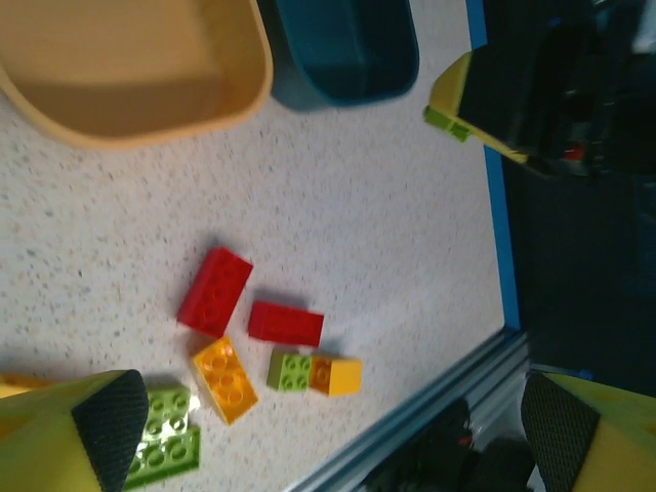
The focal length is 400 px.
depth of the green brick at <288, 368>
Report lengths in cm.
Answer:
34.3 cm, roughly.
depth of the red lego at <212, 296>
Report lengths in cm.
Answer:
29.8 cm, roughly.
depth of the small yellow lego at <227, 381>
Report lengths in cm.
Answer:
30.9 cm, roughly.
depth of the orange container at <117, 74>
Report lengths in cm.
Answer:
27.4 cm, roughly.
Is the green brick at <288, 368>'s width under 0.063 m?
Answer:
yes
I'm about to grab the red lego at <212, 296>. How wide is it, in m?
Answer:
Around 0.036 m across.
